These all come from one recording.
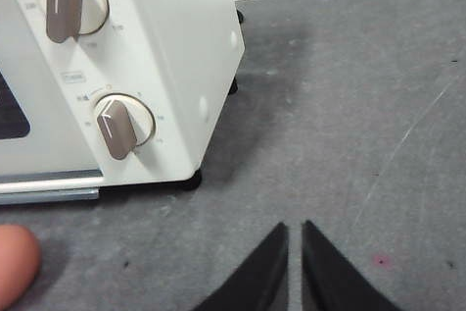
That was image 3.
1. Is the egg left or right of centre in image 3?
left
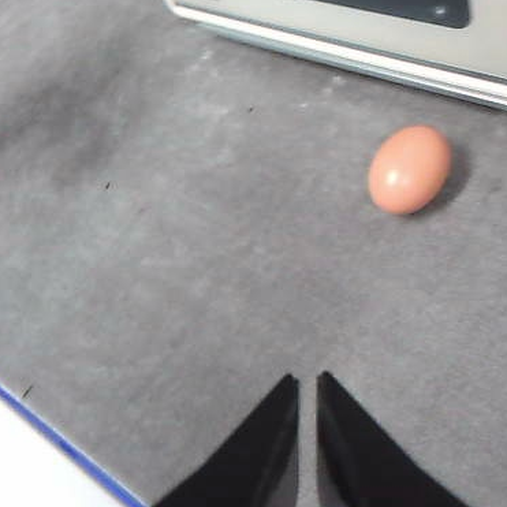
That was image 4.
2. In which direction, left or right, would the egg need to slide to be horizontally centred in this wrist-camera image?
left
